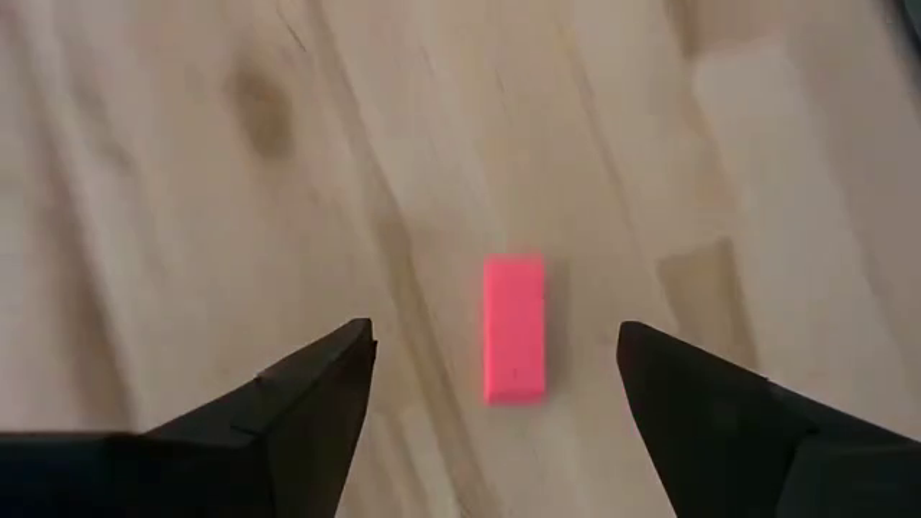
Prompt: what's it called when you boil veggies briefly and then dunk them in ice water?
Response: blanching

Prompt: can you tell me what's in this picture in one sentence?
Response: a small pinkish-red rectangular block lies on a light wooden surface, with two dark gripper fingers reaching in from the bottom corners.

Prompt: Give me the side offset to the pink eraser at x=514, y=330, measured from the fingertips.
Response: 0.007 meters to the right

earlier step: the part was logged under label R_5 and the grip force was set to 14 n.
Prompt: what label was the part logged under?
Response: it was logged under R_5.

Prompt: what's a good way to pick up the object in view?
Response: center the gripper over it and close gently on its two long sides.

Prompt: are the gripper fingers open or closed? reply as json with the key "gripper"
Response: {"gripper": "open"}

